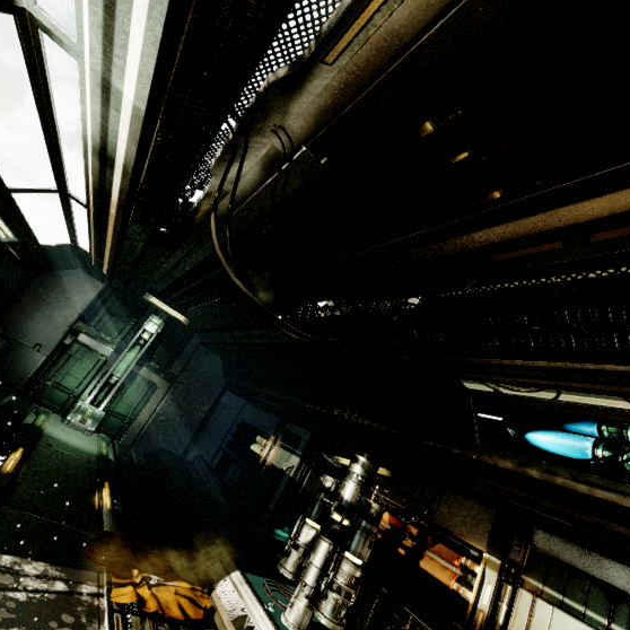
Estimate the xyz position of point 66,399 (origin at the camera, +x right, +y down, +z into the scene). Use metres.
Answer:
(-7.70, 2.60, 11.27)

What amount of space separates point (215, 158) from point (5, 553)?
4927 millimetres

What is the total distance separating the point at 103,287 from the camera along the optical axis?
39.1 ft

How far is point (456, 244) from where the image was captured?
335cm

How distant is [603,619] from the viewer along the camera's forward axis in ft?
12.6

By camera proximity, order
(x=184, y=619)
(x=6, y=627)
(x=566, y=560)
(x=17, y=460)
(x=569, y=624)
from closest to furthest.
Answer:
(x=6, y=627) < (x=569, y=624) < (x=566, y=560) < (x=184, y=619) < (x=17, y=460)

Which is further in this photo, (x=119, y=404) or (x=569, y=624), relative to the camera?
(x=119, y=404)

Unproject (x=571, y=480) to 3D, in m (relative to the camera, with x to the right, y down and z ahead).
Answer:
(2.64, 1.70, 3.68)

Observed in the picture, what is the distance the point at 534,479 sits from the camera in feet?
13.2

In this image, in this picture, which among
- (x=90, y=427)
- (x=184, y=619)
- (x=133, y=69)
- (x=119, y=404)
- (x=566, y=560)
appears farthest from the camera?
(x=119, y=404)

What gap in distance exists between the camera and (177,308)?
13109 millimetres

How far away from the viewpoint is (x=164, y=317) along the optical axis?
1248cm

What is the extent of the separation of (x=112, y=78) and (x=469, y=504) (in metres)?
6.70

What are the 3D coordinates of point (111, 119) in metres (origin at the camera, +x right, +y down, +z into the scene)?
(-1.77, -1.70, 3.16)

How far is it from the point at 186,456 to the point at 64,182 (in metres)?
10.5

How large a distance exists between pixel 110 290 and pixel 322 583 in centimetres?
1084

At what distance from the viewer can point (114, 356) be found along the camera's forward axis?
1198 centimetres

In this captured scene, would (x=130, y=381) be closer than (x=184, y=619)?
No

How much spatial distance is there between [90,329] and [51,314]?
1.13 m

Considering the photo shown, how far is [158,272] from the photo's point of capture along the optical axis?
9.85 m

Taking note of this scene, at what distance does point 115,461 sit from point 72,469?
2.49m

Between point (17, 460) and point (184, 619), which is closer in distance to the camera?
point (184, 619)

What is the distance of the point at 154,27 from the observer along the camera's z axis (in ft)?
6.88
